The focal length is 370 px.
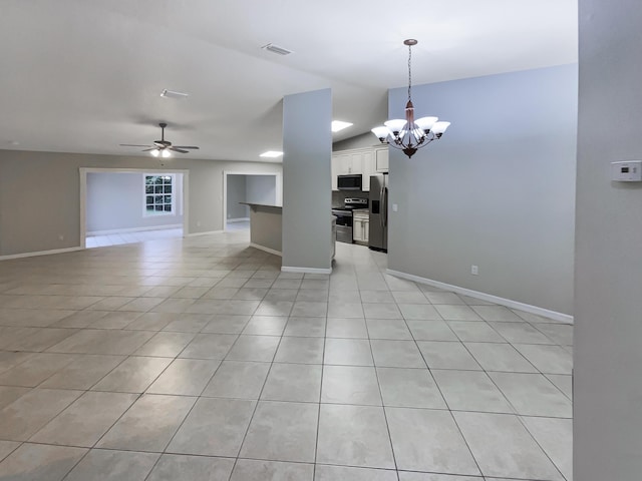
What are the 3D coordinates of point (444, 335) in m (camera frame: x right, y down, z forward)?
(1.14, 0.87, 3.43)

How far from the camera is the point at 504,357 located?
2.96 m

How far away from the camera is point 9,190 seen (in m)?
7.79

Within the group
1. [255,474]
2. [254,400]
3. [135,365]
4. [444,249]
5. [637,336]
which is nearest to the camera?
[637,336]

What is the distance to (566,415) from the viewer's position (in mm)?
2164

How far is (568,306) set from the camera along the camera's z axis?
3834 millimetres

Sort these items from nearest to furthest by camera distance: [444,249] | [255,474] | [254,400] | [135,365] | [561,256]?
[255,474] → [254,400] → [135,365] → [561,256] → [444,249]

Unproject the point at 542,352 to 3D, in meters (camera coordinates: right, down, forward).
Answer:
(1.81, 0.92, 3.06)

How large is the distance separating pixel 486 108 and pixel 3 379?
523 centimetres

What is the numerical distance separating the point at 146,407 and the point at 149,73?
366 cm

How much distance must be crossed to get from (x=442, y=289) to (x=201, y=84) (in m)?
4.12

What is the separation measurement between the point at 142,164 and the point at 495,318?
9354mm

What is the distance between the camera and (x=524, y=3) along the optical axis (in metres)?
2.88

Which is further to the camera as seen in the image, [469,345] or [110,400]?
[469,345]

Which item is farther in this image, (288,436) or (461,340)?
(461,340)

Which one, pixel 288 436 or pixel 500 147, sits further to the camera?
pixel 500 147

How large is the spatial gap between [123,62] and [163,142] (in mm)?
2509

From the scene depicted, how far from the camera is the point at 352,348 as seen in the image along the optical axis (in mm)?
3133

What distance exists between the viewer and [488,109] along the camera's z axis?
4449 millimetres

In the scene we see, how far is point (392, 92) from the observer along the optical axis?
538cm

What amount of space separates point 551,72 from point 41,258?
365 inches

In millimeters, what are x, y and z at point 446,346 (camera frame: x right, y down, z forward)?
(1071, 900, 3182)

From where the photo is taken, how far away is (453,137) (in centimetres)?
477
